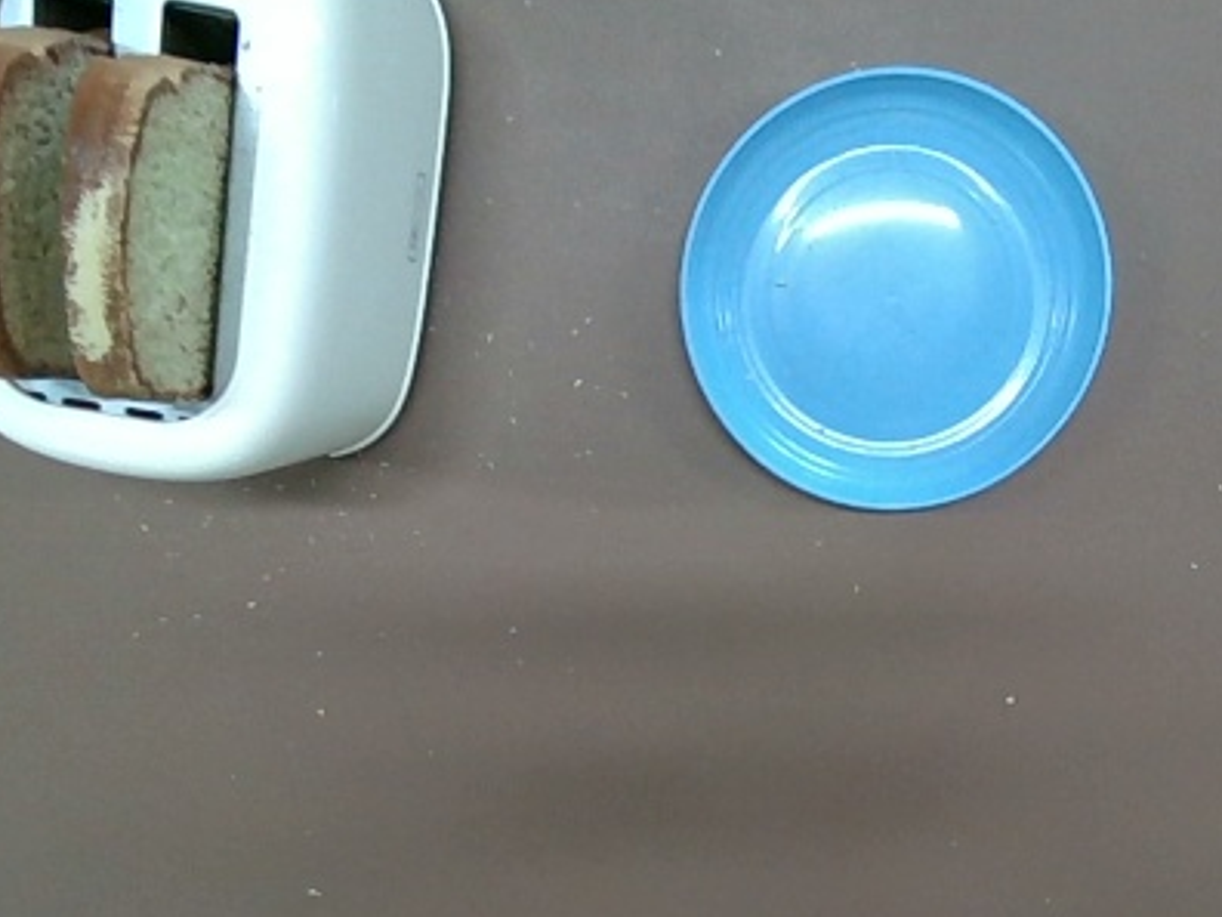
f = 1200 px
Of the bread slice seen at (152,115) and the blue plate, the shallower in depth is the bread slice.
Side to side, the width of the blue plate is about 0.196 m.
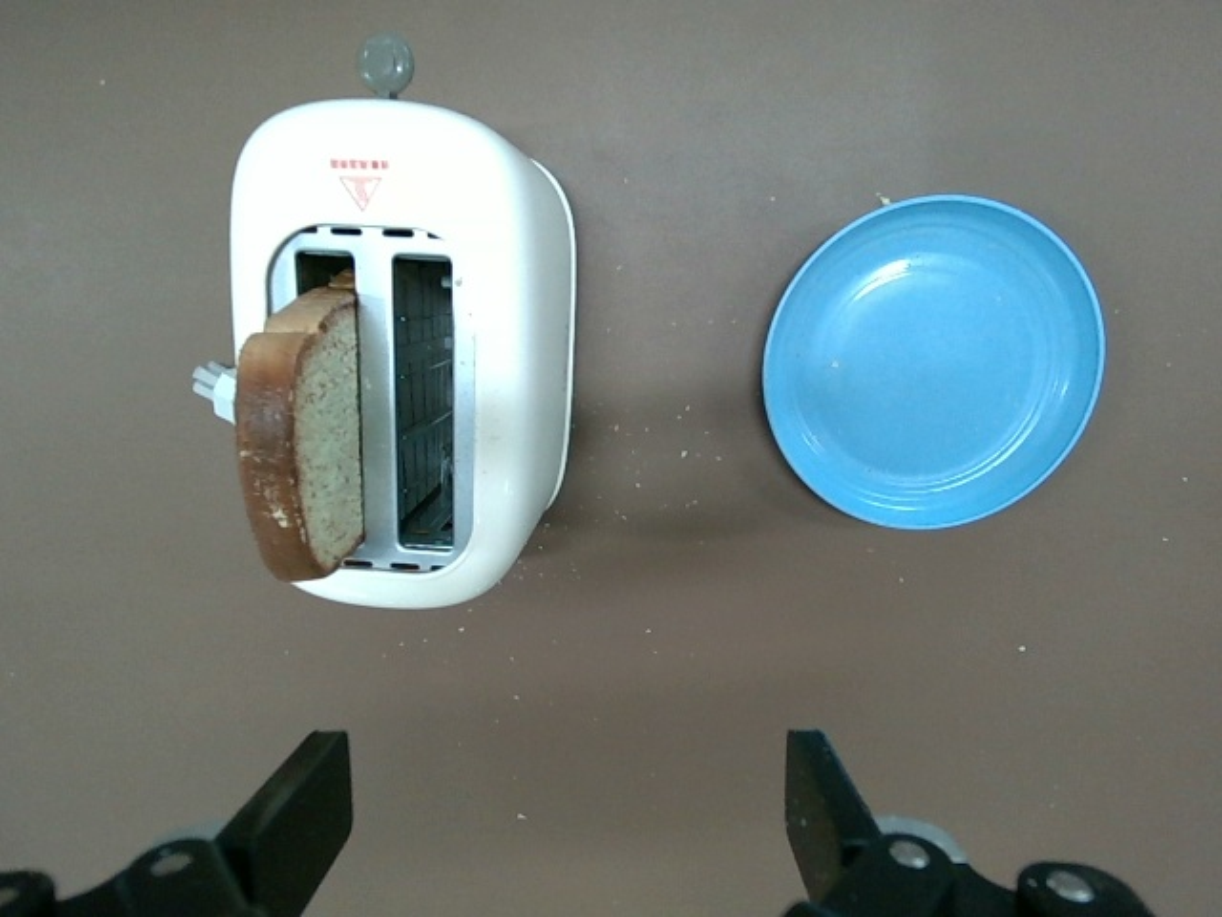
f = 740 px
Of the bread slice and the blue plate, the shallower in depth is the bread slice.
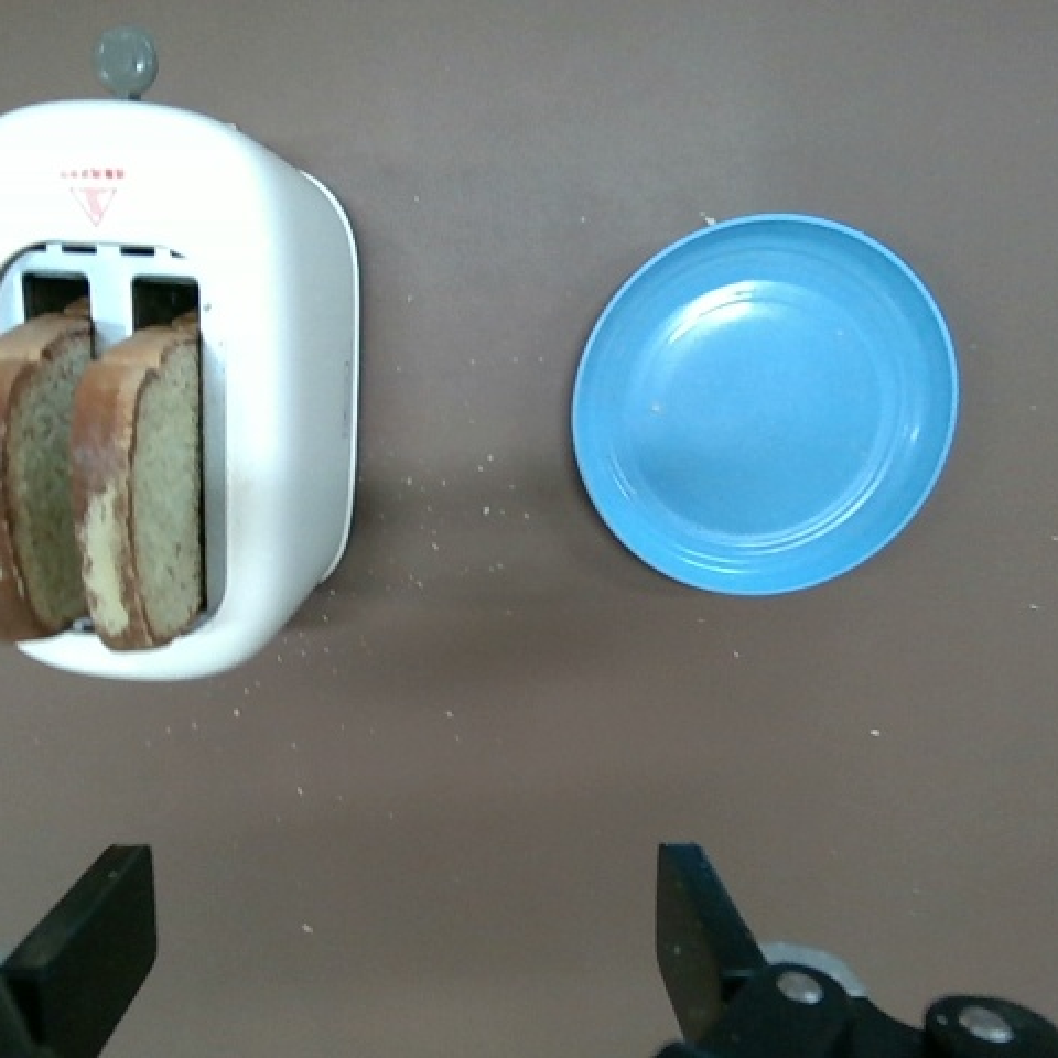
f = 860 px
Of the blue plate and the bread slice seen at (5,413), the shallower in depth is the bread slice.
